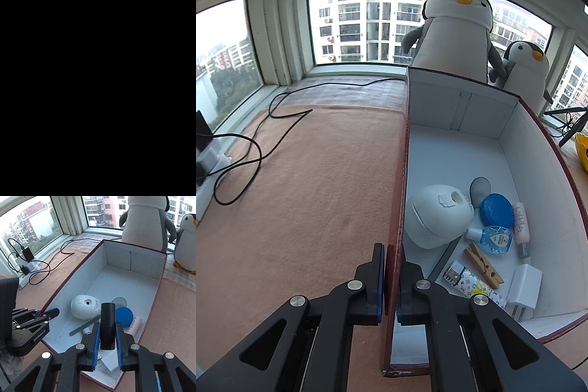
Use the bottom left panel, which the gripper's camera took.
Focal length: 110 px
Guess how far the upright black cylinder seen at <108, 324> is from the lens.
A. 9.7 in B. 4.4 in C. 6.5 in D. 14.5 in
B
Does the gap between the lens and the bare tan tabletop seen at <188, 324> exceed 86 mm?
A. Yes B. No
A
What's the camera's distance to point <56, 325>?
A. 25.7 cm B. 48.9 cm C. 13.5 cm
A
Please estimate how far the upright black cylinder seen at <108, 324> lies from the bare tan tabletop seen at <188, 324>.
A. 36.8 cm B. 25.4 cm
B
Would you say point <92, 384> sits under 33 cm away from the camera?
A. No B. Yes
B
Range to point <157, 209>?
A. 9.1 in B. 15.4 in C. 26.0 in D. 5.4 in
A
